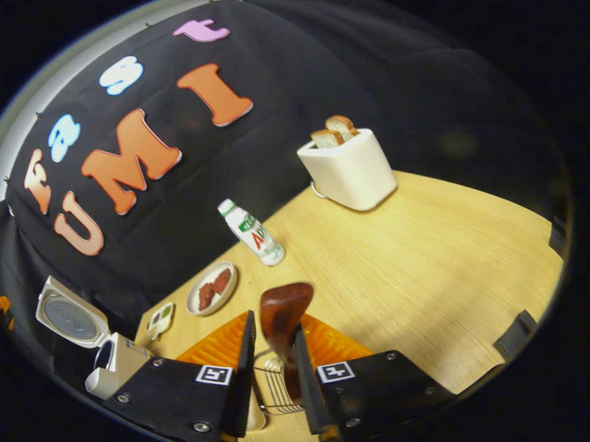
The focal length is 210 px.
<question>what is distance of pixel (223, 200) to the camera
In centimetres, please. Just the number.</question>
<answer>73.8</answer>
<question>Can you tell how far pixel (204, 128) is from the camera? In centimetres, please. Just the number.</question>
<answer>60.9</answer>
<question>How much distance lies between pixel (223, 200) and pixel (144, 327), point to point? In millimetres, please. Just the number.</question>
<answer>746</answer>
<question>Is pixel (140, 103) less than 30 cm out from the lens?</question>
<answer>no</answer>
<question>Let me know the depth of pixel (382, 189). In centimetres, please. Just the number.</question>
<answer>38.3</answer>
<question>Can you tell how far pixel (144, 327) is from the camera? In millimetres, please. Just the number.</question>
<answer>577</answer>
